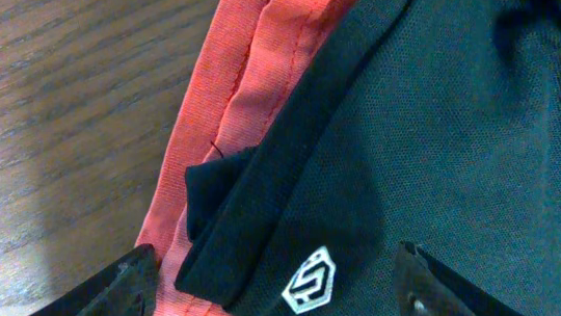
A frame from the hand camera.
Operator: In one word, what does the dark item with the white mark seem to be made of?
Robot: Fabric
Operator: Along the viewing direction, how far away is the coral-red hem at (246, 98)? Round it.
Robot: Approx. 10 centimeters
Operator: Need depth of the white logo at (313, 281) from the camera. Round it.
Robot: Approx. 10 centimeters
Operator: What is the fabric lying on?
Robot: The fabric is lying on a brown surface with a wood grain.
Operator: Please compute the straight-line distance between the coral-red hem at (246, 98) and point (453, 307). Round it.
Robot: Approx. 7 centimeters
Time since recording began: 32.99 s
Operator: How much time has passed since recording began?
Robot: 32.99 seconds
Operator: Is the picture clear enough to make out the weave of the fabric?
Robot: Yes, the picture is clear enough to show the weave.
